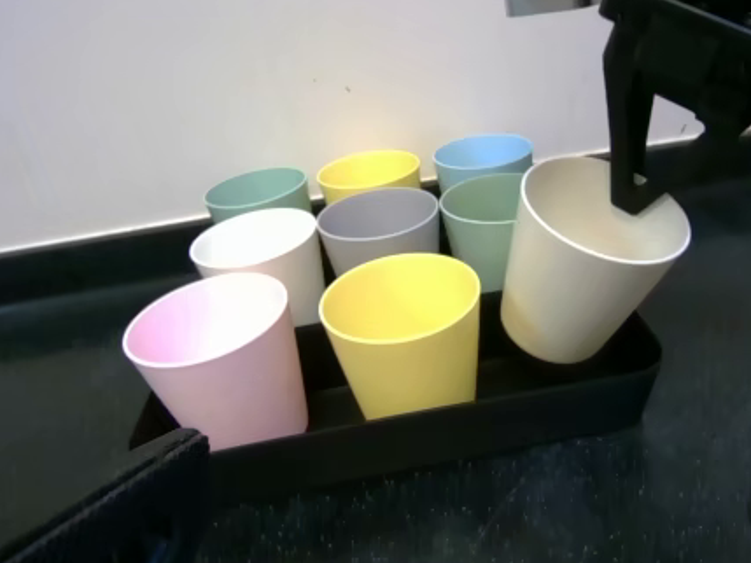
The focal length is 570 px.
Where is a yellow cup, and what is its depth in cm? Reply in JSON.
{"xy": [400, 306], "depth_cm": 31.9}
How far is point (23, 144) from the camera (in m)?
0.469
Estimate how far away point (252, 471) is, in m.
0.274
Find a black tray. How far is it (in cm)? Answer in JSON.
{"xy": [543, 403], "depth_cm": 28.2}
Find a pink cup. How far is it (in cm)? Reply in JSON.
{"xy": [193, 369], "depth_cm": 24.7}
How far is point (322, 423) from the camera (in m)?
0.330
